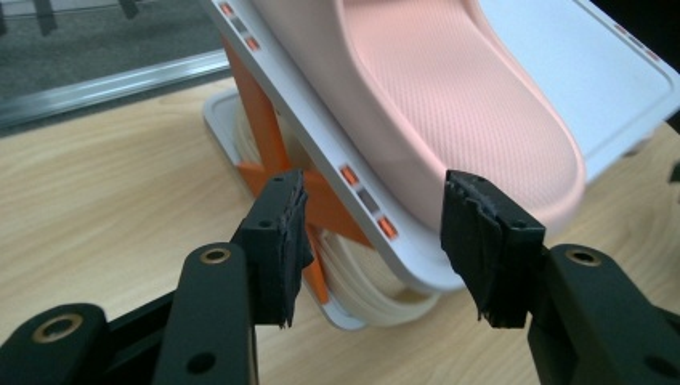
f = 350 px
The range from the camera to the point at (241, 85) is 20cm.
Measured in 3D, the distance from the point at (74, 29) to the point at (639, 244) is 157cm.
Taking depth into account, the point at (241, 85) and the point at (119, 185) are 18cm apart.
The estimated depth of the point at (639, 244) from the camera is 38cm.
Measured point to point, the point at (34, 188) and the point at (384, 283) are 29cm apart.
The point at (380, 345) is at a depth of 28cm.
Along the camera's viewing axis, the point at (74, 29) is 116cm out.
